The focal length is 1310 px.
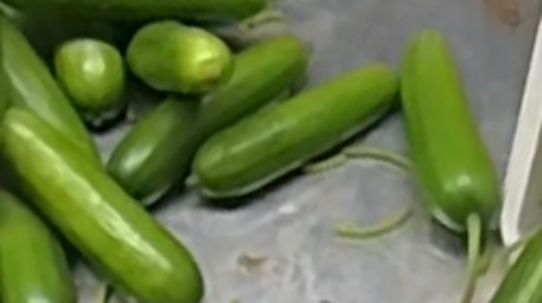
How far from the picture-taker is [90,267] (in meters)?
0.564

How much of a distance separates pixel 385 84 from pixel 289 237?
8.9cm

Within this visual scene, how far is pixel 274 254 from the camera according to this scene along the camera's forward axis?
0.575 m

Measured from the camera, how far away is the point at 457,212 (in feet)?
1.832

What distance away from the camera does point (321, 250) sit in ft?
1.887

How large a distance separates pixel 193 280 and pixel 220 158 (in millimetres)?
65

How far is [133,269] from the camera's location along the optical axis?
534 millimetres

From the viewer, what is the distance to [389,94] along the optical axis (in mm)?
615

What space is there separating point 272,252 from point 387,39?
0.481ft

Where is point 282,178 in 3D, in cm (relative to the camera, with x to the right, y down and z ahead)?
(0.5, 1.2, 59.7)

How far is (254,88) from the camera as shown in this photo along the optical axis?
23.72 inches

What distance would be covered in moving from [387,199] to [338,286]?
0.053 m

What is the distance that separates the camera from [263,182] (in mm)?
590

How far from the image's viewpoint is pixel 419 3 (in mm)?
680

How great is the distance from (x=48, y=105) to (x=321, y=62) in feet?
0.488

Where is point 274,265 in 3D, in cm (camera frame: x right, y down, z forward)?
(0.1, 5.0, 57.1)

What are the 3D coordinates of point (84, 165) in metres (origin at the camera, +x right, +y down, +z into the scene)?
(-0.078, 0.006, 0.551)
